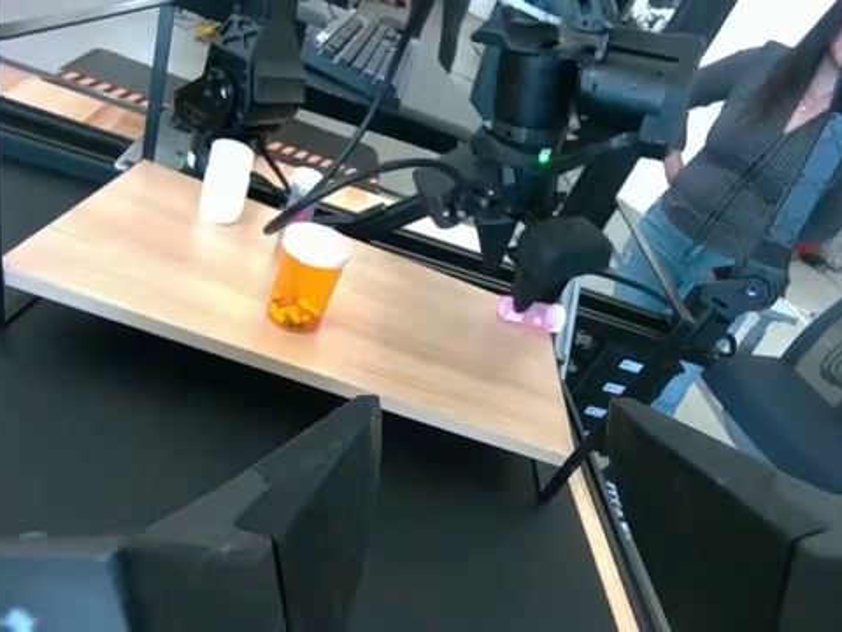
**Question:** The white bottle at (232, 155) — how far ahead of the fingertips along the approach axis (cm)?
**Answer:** 36.6 cm

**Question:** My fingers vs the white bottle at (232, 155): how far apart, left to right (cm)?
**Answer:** 17.9 cm left

